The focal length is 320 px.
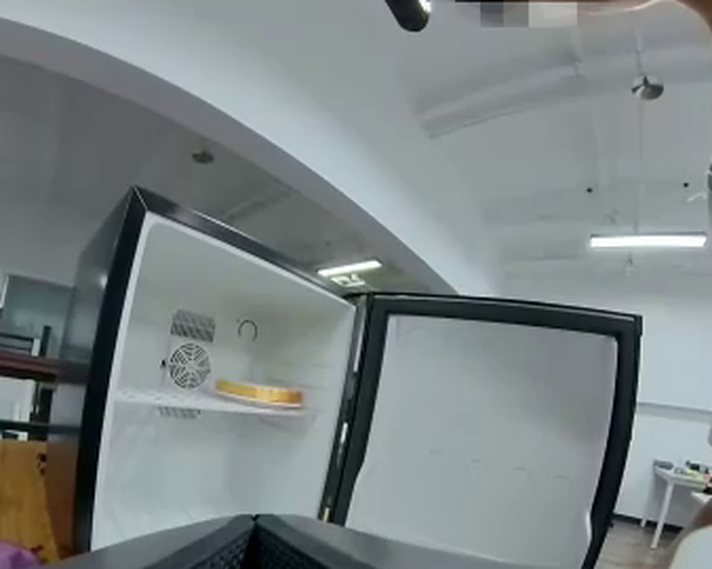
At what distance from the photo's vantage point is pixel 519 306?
468 mm

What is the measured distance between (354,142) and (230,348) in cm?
192.2

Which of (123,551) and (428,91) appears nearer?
(123,551)

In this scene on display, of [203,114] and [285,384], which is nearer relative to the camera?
[285,384]

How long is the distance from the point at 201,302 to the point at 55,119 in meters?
3.081

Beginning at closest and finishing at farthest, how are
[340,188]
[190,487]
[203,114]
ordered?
1. [190,487]
2. [203,114]
3. [340,188]

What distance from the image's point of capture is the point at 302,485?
48.0cm

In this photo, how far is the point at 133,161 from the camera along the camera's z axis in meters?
2.670

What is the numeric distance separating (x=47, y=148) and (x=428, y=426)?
3.891 meters

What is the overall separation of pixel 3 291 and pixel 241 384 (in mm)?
6058

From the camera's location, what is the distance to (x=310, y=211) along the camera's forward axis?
3.758 metres

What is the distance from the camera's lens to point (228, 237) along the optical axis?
359 mm

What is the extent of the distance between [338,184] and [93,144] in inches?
96.81

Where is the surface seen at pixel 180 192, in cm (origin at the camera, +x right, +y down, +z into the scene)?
(-190.8, -113.6, 328.1)

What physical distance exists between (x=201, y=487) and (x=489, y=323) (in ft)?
1.919

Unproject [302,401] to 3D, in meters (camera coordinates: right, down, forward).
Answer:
(-0.090, 0.208, 0.539)

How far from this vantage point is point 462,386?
462 mm

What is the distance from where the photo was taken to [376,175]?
2.298 metres

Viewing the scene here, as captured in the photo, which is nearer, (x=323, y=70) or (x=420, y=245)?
(x=323, y=70)

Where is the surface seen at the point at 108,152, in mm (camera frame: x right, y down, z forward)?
(-2264, -1448, 2492)

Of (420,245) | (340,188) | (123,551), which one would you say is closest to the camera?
(123,551)

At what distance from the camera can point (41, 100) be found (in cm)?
172.4

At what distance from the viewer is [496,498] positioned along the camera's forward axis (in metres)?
0.392
